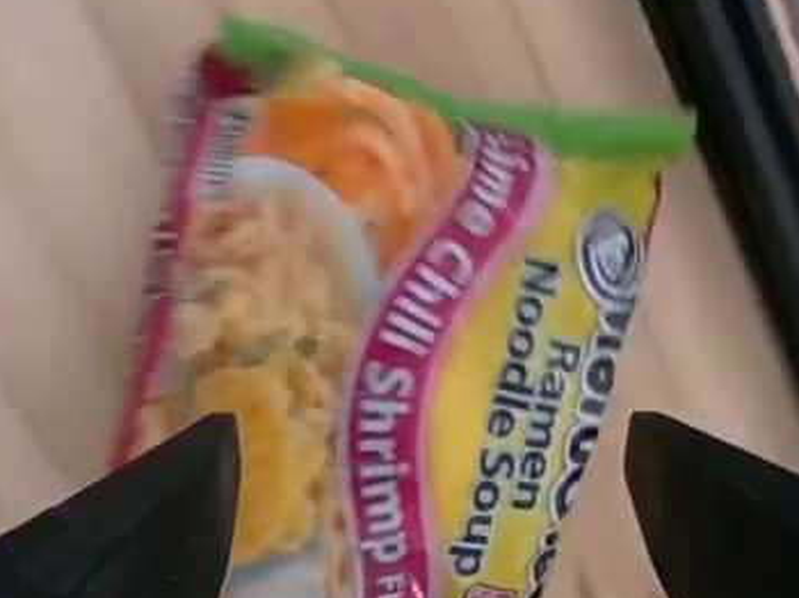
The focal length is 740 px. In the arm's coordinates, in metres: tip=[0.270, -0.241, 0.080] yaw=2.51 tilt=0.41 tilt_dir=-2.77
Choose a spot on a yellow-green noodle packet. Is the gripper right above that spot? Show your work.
Yellow-green noodle packet: pixel (391, 343)
Spot straight below the gripper: (373, 399)
Gap right in the picture ≈ 0.004 m
Gap up in the picture ≈ 0.012 m
Picture right, in the arm's axes = (cos(yaw), sin(yaw)) = (cos(2.51), sin(2.51)) = (-0.807, 0.590)
Picture up, in the arm's axes = (-sin(yaw), cos(yaw)) = (-0.590, -0.807)
Move = gap right * picture right + gap up * picture up = 0.004 * (-0.807, 0.590) + 0.012 * (-0.590, -0.807) = (-0.010, -0.007) m
Goal = tip + move = (0.270, -0.241) + (-0.010, -0.007) = (0.260, -0.248) m
Distance to move = sqrt((-0.010)^2 + (-0.007)^2) = 0.012 m
Lined up (within 0.02 m)? 0.012 < 0.02, so yes
